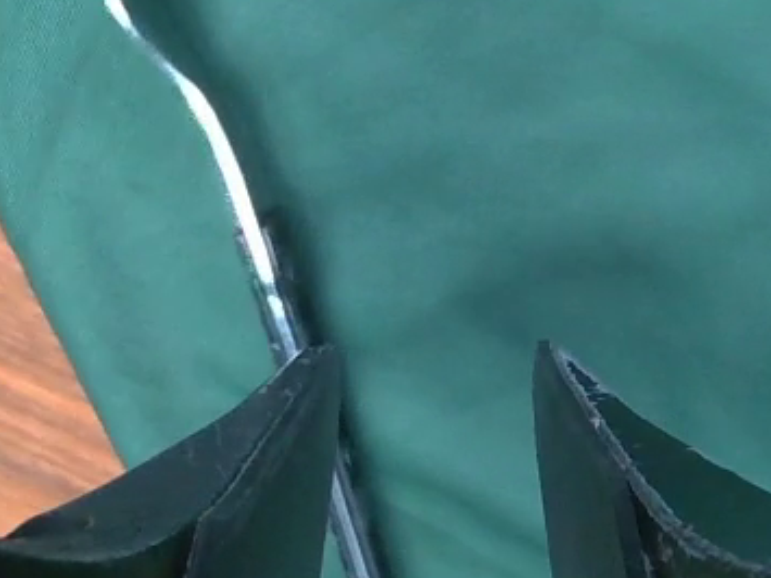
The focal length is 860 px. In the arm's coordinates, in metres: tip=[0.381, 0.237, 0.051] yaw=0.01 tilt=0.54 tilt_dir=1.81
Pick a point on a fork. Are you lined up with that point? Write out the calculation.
Fork: pixel (196, 116)
Where the gripper would land: (456, 290)
Gap right in the picture ≈ -0.053 m
Gap up in the picture ≈ 0.036 m
Picture right, in the arm's axes = (cos(yaw), sin(yaw)) = (cos(0.01), sin(0.01)) = (1.000, 0.010)
Picture up, in the arm's axes = (-sin(yaw), cos(yaw)) = (-0.010, 1.000)
Move = gap right × picture right + gap up × picture up = -0.053 × (1.000, 0.010) + 0.036 × (-0.010, 1.000) = (-0.053, 0.035) m
Goal = tip + move = (0.381, 0.237) + (-0.053, 0.035) = (0.328, 0.272) m
Distance to move = √((-0.053)² + 0.035²) = 0.064 m
Lined up (within 0.02 m)? 0.064 ≥ 0.02, so no
